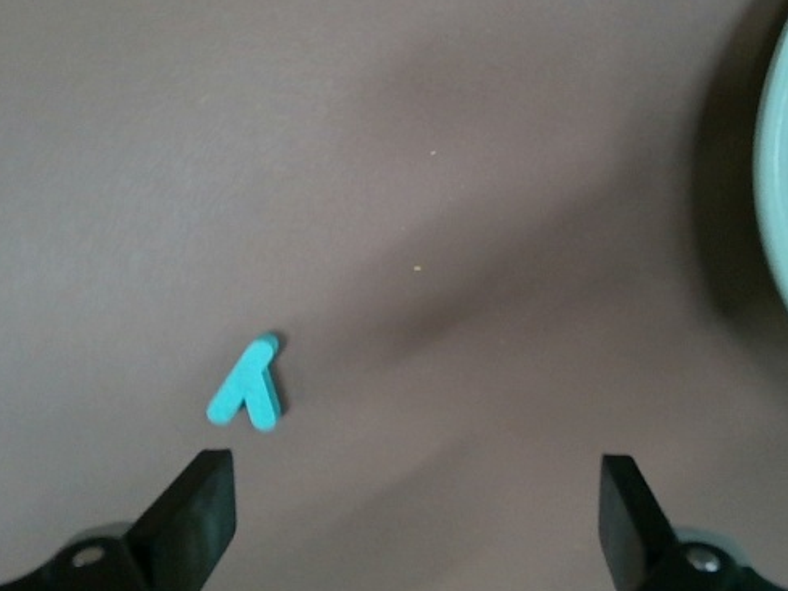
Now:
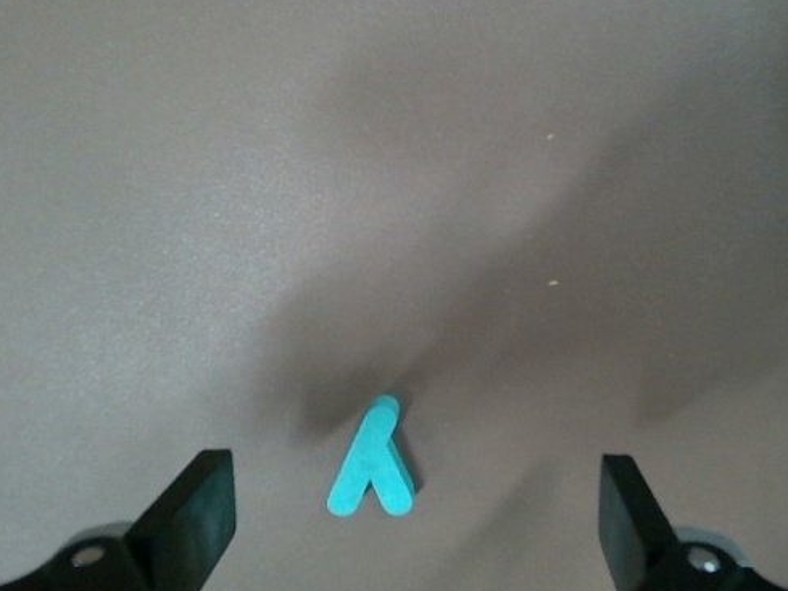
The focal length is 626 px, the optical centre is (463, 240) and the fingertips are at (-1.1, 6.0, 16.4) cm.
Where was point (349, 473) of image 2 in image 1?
[228, 390]
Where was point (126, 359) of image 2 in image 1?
[58, 269]
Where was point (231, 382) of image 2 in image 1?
[142, 303]
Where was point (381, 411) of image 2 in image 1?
[262, 345]
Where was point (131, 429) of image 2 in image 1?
[53, 328]
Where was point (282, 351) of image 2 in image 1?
[190, 285]
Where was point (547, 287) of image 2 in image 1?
[412, 271]
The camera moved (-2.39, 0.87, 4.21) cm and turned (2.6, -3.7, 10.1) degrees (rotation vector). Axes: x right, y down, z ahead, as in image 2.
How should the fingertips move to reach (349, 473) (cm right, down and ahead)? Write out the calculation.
In image 1: (228, 390)
Lens distortion: small
Corrected for the turn = (228, 390) rotated by (-2.6, 3.7, -10.1) degrees = (302, 452)
Parallax in x = 302 - 349 = -47 px
Pixels from centre = 302 - 463 = -161 px
Depth = (focal length · move right - pixels from centre · move ahead) / parallax = (626 · (-2.39) - (-161) · 4.21) / (-47) = (-1496.14 - (-677.81)) / (-47) = -818.33 / (-47) = 17.4 cm
Right of the camera = (x - centre x) · depth / focal length = (349 - 463) · 17.4 / 626 = -3.2 cm
Down from the camera = (y - centre y) · depth / focal length = (473 - 240) · 17.4 / 626 = 6.5 cm
From the fingertips = (right, down, depth) - fingertips = (-3.2, 6.5, 17.4) - (-1.1, 6.0, 16.4) = (-2.1, 0.5, 1.0) cm
Would the fingertips close on that exact spot? maybe
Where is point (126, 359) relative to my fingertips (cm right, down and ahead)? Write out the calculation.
In image 1: (58, 269)
Lens distortion: small
Corrected for the turn = (58, 269) rotated by (-2.6, 3.7, -10.1) degrees = (124, 361)
Parallax in x = 124 - 126 = -2 px, too small to triangulate
Depth ≈ 17.3 cm
Right of the camera = (x - centre x) · depth / focal length = (126 - 463) · 17.3 / 626 = -9.3 cm
Down from the camera = (y - centre y) · depth / focal length = (359 - 240) · 17.3 / 626 = 3.3 cm
From the fingertips = (right, down, depth) - fingertips = (-9.3, 3.3, 17.3) - (-1.1, 6.0, 16.4) = (-8.2, -2.7, 0.9) cm
Would the fingertips close on that exact spot? no
